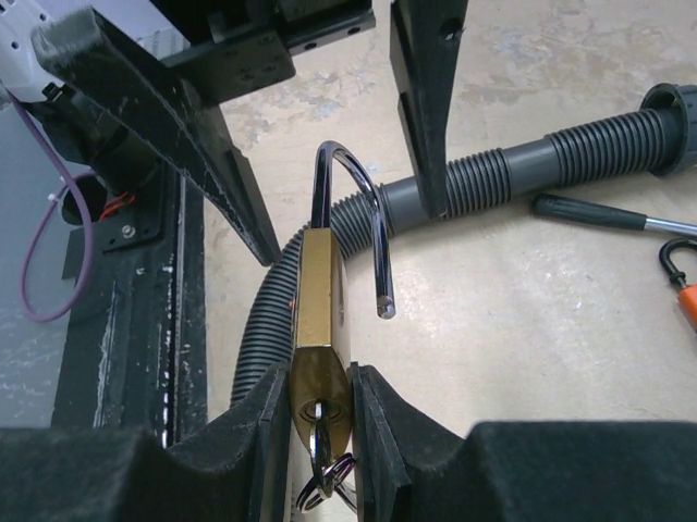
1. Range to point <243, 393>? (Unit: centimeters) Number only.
33.2
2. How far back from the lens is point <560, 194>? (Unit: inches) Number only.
15.8
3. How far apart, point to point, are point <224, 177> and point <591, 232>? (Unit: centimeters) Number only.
31.4
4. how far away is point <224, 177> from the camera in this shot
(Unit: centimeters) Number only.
17.7
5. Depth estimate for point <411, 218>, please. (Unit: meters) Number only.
0.392
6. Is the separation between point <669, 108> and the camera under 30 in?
Yep.
